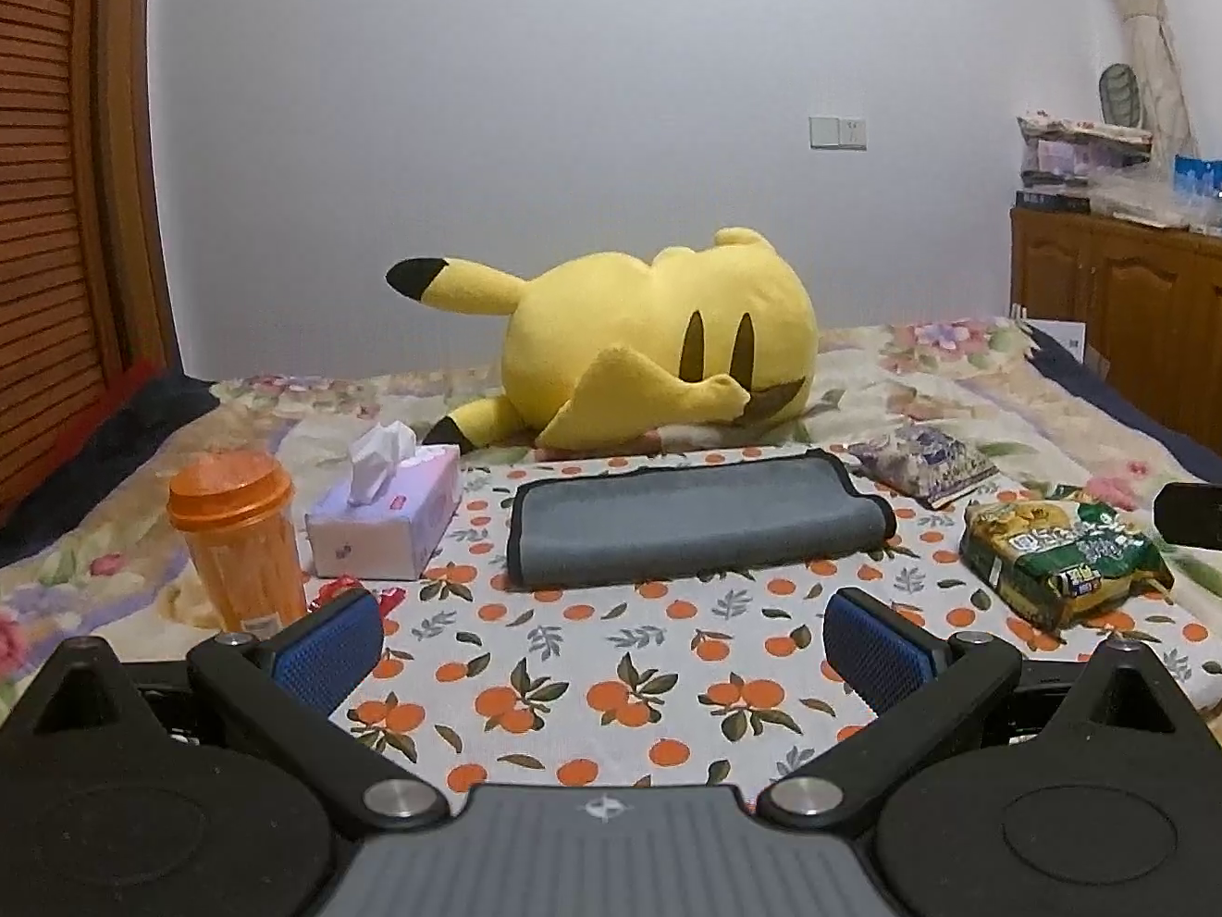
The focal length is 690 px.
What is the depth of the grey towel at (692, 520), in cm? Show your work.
Real span ≈ 30.1 cm
Endpoints: (507, 539), (885, 501)
Span in pixels = √((885 - 507)² + (539 - 501)²) = 380 px
Distance from the camera = focal length · real span / span in pixels = 690 · 30.1 / 380 = 54.7 cm
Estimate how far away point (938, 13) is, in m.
1.578
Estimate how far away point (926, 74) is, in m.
1.646
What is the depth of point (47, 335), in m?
0.675
